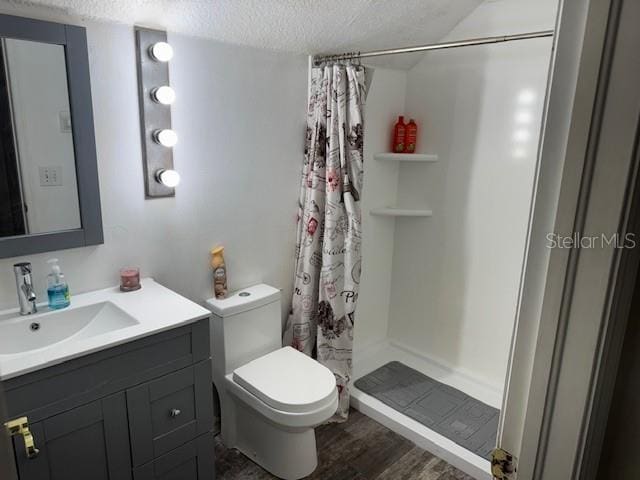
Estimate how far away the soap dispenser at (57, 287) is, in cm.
167.9
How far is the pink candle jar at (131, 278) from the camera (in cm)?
187.1
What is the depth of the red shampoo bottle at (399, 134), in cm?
279.1
